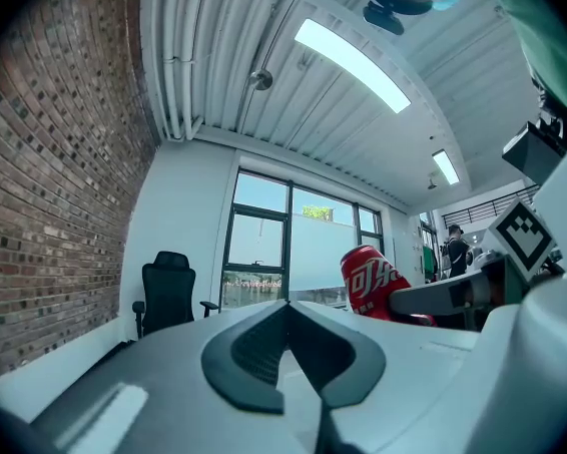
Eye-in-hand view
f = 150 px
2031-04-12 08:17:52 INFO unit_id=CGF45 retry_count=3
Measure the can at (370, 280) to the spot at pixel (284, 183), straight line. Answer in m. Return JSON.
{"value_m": 2.56}
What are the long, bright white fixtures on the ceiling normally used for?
Lighting the room
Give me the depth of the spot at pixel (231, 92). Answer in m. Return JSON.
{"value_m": 1.38}
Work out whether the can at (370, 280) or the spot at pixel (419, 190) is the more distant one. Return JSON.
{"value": "spot at pixel (419, 190)"}
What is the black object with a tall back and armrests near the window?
It is an office chair.
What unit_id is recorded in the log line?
The unit_id in the log line is CGF45.
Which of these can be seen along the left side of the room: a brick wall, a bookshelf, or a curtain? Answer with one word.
Brick
